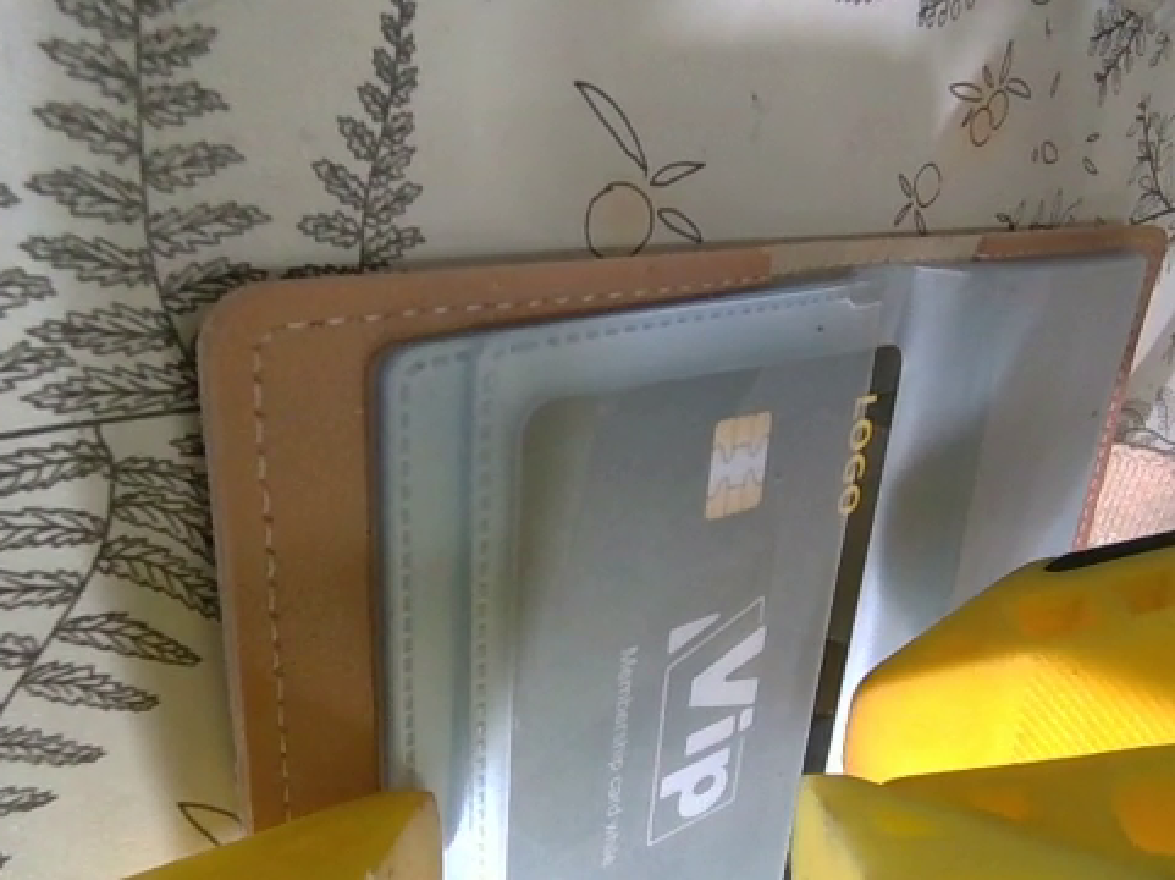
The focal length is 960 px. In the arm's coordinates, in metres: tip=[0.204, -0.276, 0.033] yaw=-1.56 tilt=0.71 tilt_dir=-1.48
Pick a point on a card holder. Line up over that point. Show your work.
Card holder: pixel (299, 605)
Spot straight below the gripper: (545, 771)
Error right in the image: about -0.022 m
Error up in the image: about 0.027 m
Image right, in the arm's axes = (cos(yaw), sin(yaw)) = (cos(-1.56), sin(-1.56)) = (0.011, -1.000)
Image up, in the arm's axes = (-sin(yaw), cos(yaw)) = (1.000, 0.011)
Move = error right * image right + error up * image up = -0.022 * (0.011, -1.000) + 0.027 * (1.000, 0.011) = (0.027, 0.022) m
Target = tip + move = (0.204, -0.276) + (0.027, 0.022) = (0.231, -0.254) m
Length of the move = sqrt(0.027^2 + 0.022^2) = 0.035 m
Already lined up (within 0.02 m)? 0.035 >= 0.02, so no
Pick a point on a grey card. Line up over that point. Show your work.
Grey card: pixel (663, 697)
Spot straight below the gripper: (545, 771)
Error right in the image: about 0.017 m
Error up in the image: about 0.002 m
Image right, in the arm's axes = (cos(yaw), sin(yaw)) = (cos(-1.56), sin(-1.56)) = (0.011, -1.000)
Image up, in the arm's axes = (-sin(yaw), cos(yaw)) = (1.000, 0.011)
Move = error right * image right + error up * image up = 0.017 * (0.011, -1.000) + 0.002 * (1.000, 0.011) = (0.002, -0.017) m
Target = tip + move = (0.204, -0.276) + (0.002, -0.017) = (0.206, -0.293) m
Length of the move = sqrt(0.002^2 + (-0.017)^2) = 0.017 m
Already lined up (within 0.02 m)? 0.017 < 0.02, so yes
